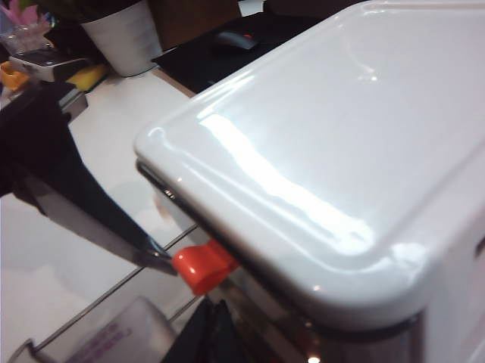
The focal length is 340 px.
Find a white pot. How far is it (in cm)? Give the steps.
Pixel: (125, 37)
Edges: (102, 52), (155, 31)
Span in pixels = √((155 − 102)² + (52 − 31)²) = 57 px
True span ≈ 12.7 cm
Distance from the camera = focal length × true span ÷ span in pixels = 340 × 12.7 ÷ 57 = 75.8 cm
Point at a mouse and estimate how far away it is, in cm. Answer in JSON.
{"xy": [228, 41], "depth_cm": 62.8}
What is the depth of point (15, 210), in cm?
47.1
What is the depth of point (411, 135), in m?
0.101
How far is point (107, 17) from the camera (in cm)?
71.7
